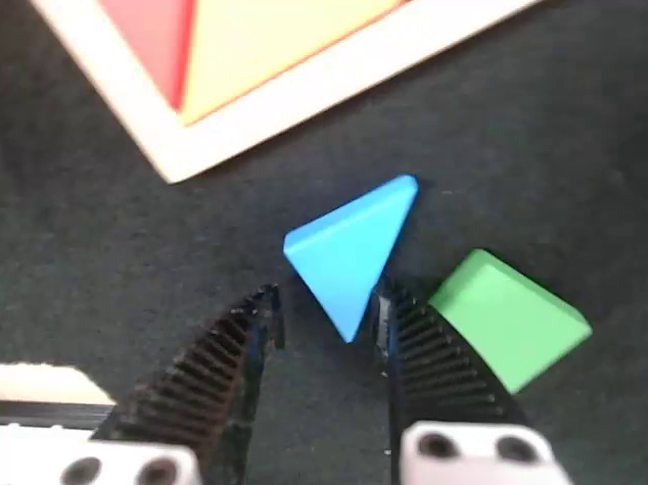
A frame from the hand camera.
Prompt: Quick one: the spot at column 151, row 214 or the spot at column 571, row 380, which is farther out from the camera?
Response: spot at column 571, row 380

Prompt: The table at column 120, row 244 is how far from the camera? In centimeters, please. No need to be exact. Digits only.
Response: 12

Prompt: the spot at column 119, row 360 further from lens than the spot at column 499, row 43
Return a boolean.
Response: True

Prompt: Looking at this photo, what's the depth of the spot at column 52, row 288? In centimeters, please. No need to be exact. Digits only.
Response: 13

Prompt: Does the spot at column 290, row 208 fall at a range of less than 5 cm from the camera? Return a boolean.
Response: False

